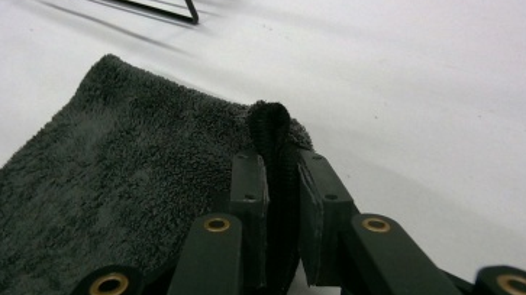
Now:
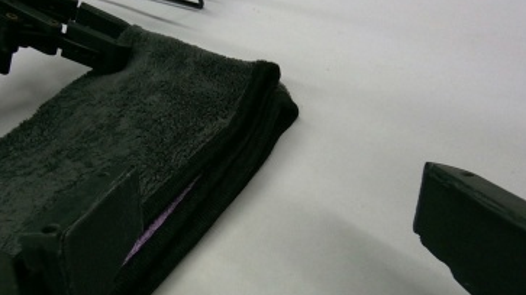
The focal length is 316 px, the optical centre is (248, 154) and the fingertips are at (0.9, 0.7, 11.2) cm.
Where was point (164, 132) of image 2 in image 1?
[159, 233]
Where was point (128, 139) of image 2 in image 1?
[110, 244]
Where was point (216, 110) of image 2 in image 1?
[232, 196]
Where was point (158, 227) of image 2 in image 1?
out of view
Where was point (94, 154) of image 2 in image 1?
[64, 266]
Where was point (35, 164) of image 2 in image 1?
out of view
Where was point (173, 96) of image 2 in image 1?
[168, 170]
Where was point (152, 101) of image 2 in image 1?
[140, 180]
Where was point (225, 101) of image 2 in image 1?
[241, 178]
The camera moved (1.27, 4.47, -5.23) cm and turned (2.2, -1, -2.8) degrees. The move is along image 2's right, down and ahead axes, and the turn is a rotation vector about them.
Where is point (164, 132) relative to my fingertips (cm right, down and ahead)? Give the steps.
Same point in image 1: (159, 233)
Lens distortion: small
Corrected for the turn = (159, 233) rotated by (-2.2, 1, 2.8) degrees = (160, 241)
Shift in y = 241 - 132 = 109 px
Pixels from centre = 241 - 154 = 87 px
Depth = (focal length * move down - pixels from centre * move ahead) / shift = (316 * 4.47 - 87 * (-5.23)) / 109 = (1412.52 - (-455.01)) / 109 = 1867.53 / 109 = 17.1 cm
Right of the camera = (x - centre x) * depth / focal length = (164 - 248) * 17.1 / 316 = -4.5 cm
Down from the camera = (y - centre y) * depth / focal length = (132 - 154) * 17.1 / 316 = -1.2 cm
From the fingertips = (right, down, depth) - fingertips = (-4.5, -1.2, 17.1) - (0.9, 0.7, 11.2) = (-5.4, -1.9, 5.9) cm
Is that point where the fingertips would close? no
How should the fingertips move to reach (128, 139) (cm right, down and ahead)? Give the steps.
Same point in image 1: (110, 244)
Lens distortion: small
Corrected for the turn = (110, 244) rotated by (-2.2, 1, 2.8) degrees = (110, 250)
Shift in y = 250 - 139 = 111 px
Pixels from centre = 250 - 154 = 96 px
Depth = (focal length * move down - pixels from centre * move ahead) / shift = (316 * 4.47 - 96 * (-5.23)) / 111 = (1412.52 - (-502.08)) / 111 = 1914.6 / 111 = 17.2 cm
Right of the camera = (x - centre x) * depth / focal length = (128 - 248) * 17.2 / 316 = -6.5 cm
Down from the camera = (y - centre y) * depth / focal length = (139 - 154) * 17.2 / 316 = -0.8 cm
From the fingertips = (right, down, depth) - fingertips = (-6.5, -0.8, 17.2) - (0.9, 0.7, 11.2) = (-7.4, -1.5, 6.0) cm
Is that point where the fingertips would close? no
